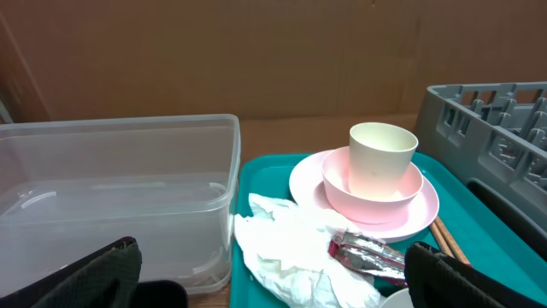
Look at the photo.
Q1. If the white cup is the target, which direction of camera turn would correct the aim, right or left?
A1. right

Q2. To bring the white cup within the gripper's grasp, should the gripper travel toward the camera image's left side?
A2. no

Q3. From the viewpoint of someone looking back toward the camera, is the pink bowl at (365,210) on their left or right?
A3. left

